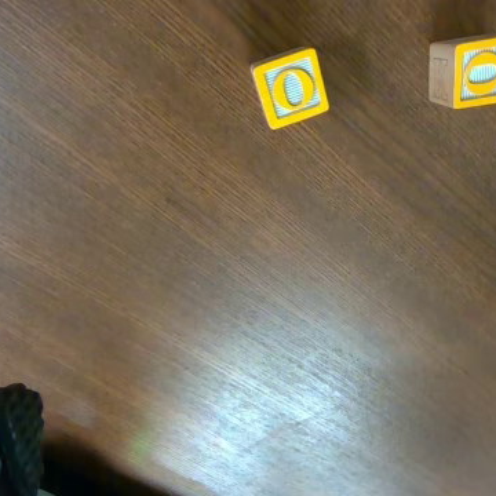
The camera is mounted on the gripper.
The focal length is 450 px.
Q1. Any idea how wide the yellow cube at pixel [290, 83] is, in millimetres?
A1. 30 millimetres

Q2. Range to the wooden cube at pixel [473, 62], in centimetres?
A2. 21.2 centimetres

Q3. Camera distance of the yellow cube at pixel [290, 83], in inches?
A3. 8.3 inches

